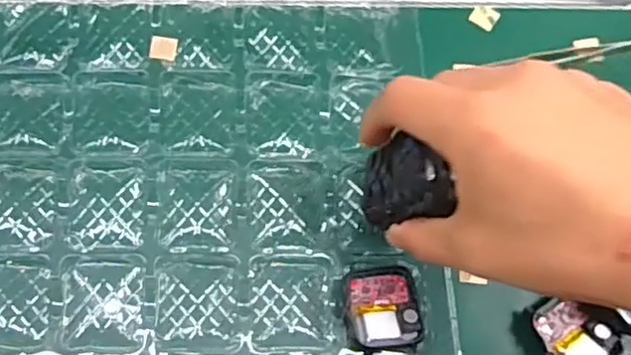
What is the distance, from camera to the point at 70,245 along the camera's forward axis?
31.3cm

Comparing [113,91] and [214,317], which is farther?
[113,91]

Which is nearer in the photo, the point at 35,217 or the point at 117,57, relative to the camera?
the point at 35,217

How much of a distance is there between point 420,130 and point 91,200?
0.584 ft

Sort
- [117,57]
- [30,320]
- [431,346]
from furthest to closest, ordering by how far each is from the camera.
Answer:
[117,57] → [431,346] → [30,320]

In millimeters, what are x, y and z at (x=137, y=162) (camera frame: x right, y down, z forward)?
(-101, -9, 338)

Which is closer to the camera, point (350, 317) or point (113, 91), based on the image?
point (350, 317)

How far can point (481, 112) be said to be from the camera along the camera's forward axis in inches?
9.70

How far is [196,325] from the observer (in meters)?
0.31

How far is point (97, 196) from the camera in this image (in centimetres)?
32.7

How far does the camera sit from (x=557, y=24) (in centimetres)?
43.8

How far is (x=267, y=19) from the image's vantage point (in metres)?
0.39

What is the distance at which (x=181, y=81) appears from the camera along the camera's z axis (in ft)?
1.20

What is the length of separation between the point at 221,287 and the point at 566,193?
0.555 feet

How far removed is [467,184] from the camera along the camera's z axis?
0.26 m

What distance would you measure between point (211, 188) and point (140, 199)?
4.0 centimetres

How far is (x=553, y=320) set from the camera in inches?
13.61

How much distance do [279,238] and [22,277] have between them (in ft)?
0.46

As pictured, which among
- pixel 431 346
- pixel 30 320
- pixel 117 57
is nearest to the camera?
pixel 30 320

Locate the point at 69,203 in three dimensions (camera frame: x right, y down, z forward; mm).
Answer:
(-137, 13, 324)

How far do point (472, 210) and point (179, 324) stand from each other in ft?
0.50

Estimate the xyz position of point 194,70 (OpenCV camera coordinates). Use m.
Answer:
(-0.074, -0.063, 0.369)

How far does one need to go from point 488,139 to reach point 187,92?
0.607ft
